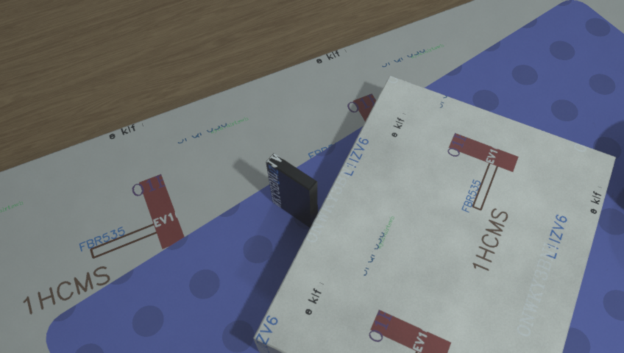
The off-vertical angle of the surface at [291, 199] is 0°.
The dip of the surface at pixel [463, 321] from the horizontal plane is 0°.
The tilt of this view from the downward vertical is 28°.
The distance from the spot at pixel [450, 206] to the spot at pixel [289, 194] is 10.4 cm.
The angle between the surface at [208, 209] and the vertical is 90°.
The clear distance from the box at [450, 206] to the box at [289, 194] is 0.5 cm.
